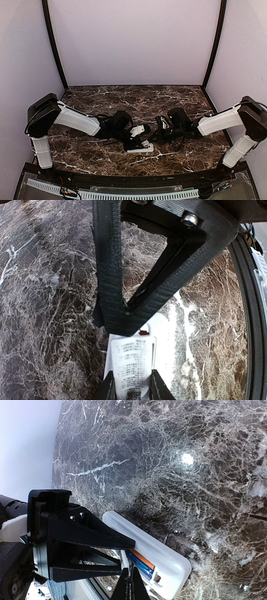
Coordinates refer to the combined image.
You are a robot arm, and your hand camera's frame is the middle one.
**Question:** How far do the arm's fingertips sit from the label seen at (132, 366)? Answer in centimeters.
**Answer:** 2.0

